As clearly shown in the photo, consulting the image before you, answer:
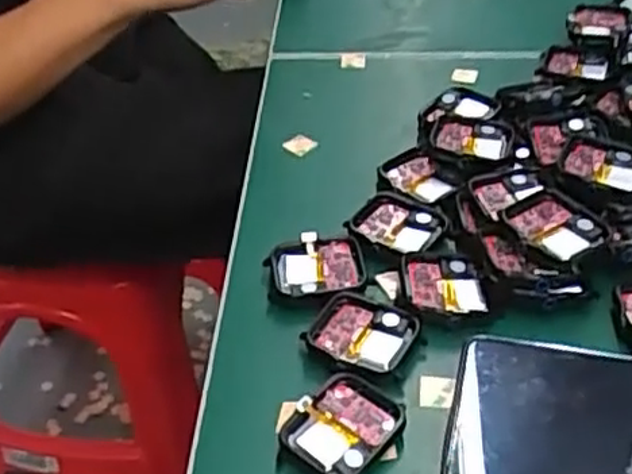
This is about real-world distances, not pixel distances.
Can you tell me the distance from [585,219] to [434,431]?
0.12 metres

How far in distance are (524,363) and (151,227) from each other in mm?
431

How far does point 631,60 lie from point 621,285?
0.18 meters

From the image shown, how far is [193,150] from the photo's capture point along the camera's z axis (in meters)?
0.69

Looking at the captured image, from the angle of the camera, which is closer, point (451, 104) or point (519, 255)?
point (519, 255)

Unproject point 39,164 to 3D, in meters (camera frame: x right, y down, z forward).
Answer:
(-0.222, -0.059, 0.667)

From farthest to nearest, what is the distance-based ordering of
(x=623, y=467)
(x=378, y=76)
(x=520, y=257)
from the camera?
(x=378, y=76), (x=520, y=257), (x=623, y=467)

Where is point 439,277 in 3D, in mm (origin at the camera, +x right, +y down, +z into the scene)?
(57, 19, 381)

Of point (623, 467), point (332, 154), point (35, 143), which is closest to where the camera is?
point (623, 467)

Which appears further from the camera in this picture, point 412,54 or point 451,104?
point 412,54

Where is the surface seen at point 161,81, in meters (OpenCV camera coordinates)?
(-0.134, -0.135, 0.719)

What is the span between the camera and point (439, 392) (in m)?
0.34

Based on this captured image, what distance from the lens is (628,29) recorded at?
0.52 meters

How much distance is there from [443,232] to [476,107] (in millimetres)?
111

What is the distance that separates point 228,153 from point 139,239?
11.4cm

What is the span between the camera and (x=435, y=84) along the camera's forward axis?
1.667 ft

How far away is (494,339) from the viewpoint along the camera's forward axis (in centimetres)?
35.0

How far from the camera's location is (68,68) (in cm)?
63.2

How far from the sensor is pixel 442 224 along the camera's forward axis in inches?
16.18

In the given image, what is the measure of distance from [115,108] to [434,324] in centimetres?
42.1

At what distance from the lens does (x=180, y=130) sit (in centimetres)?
69.2

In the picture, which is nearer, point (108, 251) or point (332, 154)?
point (332, 154)

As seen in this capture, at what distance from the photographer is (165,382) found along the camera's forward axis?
1.02 meters
